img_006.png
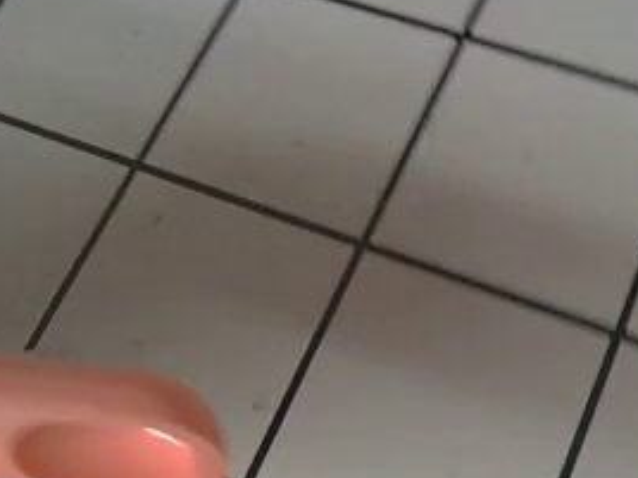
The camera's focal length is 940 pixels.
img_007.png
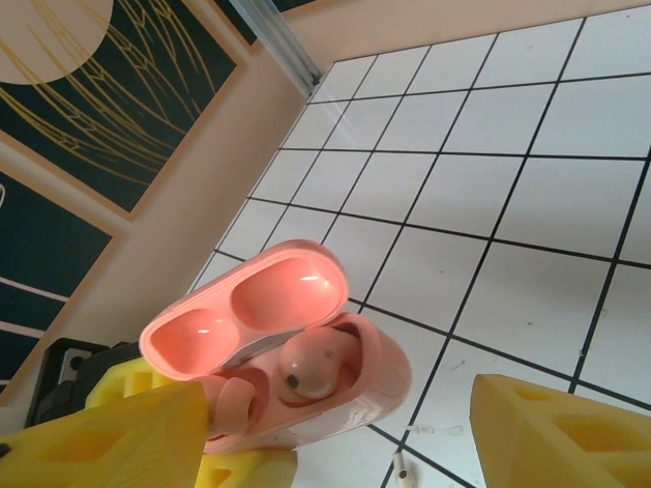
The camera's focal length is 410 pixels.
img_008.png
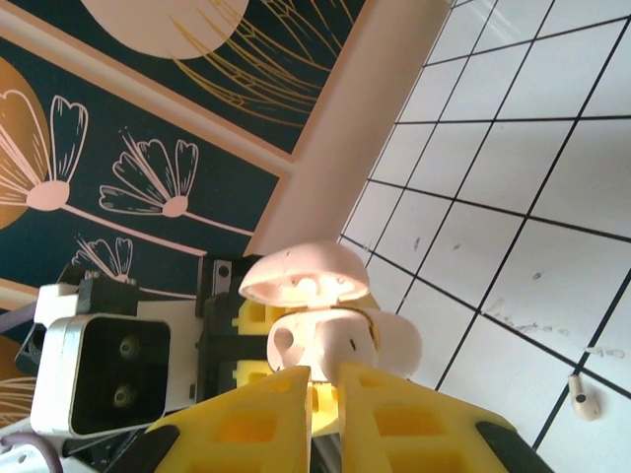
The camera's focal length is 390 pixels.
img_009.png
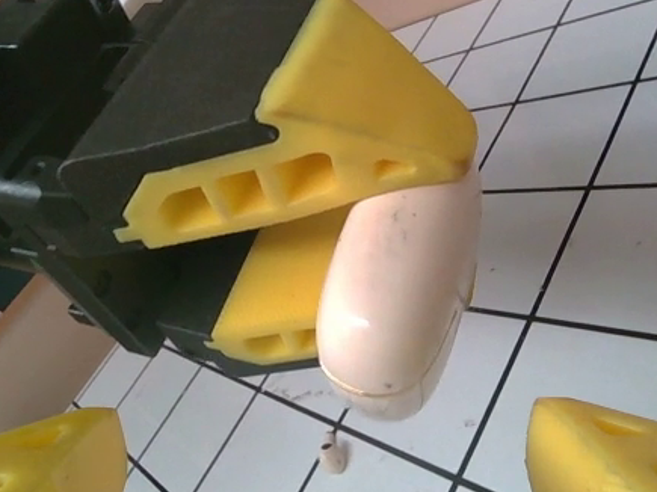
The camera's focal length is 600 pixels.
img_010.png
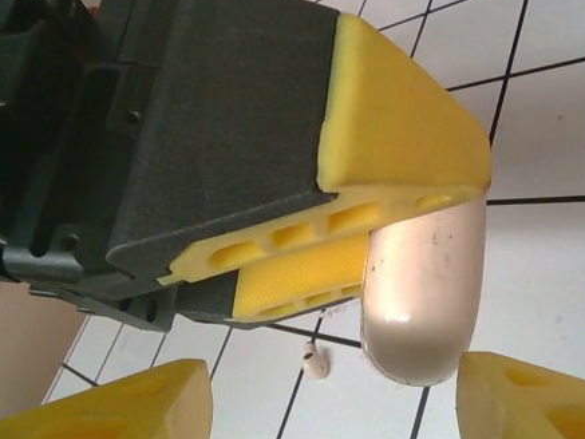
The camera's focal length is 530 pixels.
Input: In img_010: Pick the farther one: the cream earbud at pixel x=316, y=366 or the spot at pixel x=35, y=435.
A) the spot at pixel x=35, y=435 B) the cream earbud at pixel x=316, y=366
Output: B
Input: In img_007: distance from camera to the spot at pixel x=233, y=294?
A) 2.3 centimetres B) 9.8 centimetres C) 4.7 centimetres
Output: B
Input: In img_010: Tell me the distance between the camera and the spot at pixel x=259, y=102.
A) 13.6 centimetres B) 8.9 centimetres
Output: B
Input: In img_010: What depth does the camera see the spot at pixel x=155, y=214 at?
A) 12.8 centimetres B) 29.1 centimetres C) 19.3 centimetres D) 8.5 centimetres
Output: D
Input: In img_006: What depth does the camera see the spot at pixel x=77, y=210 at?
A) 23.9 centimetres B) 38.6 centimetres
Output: B
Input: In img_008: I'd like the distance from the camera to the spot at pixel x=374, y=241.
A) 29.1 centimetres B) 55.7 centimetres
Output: B
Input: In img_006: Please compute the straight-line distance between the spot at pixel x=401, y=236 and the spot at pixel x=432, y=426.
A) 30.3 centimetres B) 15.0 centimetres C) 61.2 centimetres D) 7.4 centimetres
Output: D
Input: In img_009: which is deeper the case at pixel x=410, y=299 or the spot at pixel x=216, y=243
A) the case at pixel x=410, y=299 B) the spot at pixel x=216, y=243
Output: B
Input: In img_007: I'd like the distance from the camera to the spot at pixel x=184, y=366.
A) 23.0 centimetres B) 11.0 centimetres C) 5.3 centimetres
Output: B
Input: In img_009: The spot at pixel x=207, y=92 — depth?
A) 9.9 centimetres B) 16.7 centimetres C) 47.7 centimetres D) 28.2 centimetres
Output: A
